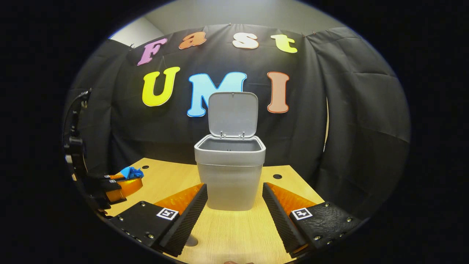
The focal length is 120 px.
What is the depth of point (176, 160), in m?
0.690
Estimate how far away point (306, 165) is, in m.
0.704
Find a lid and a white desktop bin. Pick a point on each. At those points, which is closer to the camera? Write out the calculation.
Lid: pixel (232, 105), depth ≈ 40.8 cm
White desktop bin: pixel (224, 152), depth ≈ 26.9 cm
Depths: 26.9 < 40.8
Answer: white desktop bin
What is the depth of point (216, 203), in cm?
32.8
